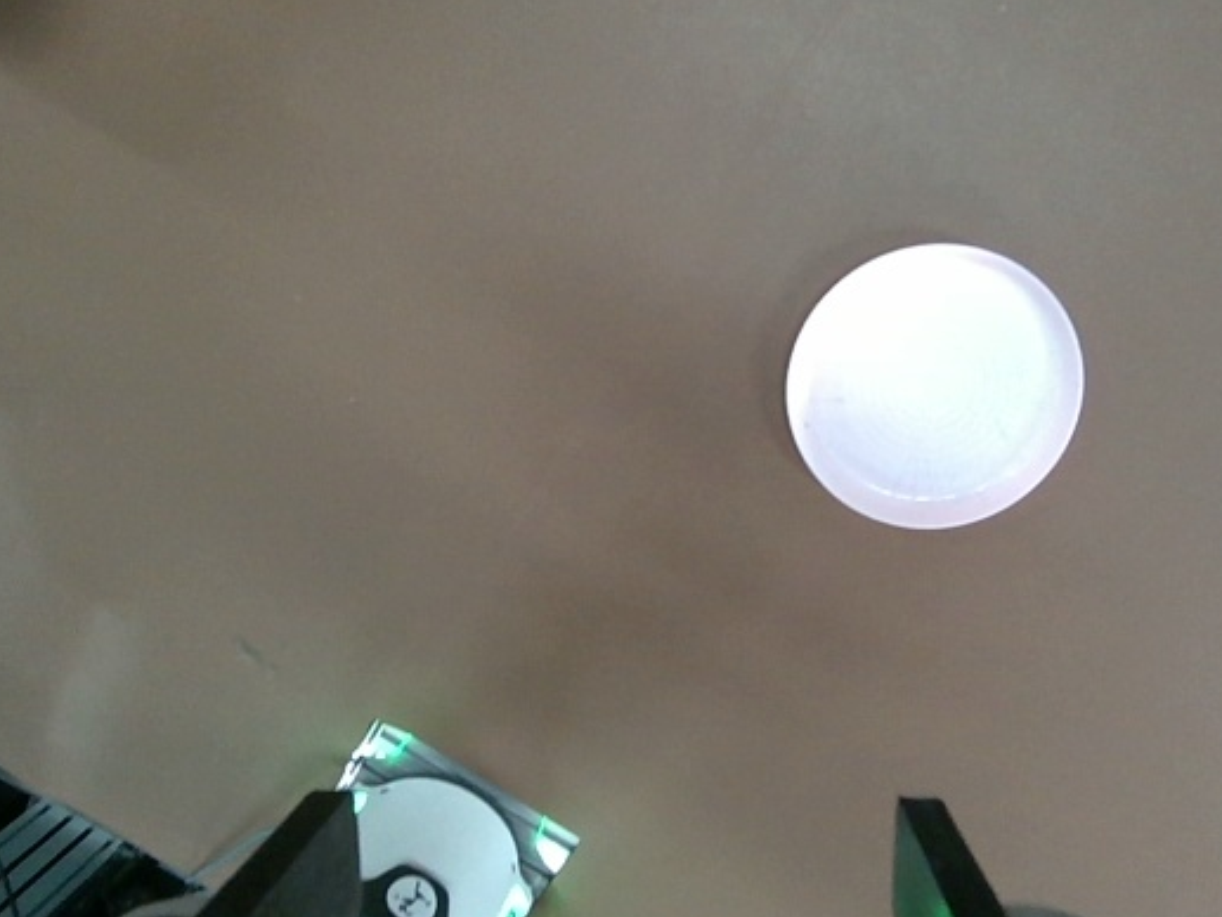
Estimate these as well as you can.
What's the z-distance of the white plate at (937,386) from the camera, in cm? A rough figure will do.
59 cm, roughly.

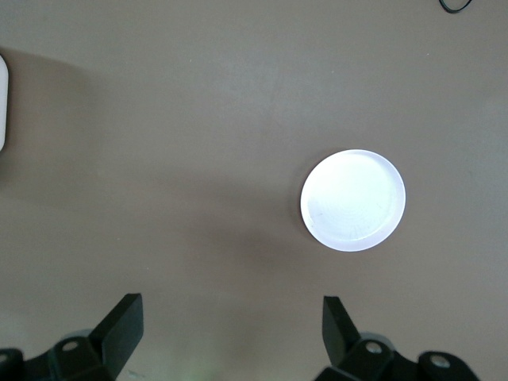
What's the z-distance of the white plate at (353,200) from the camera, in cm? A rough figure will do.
55 cm, roughly.

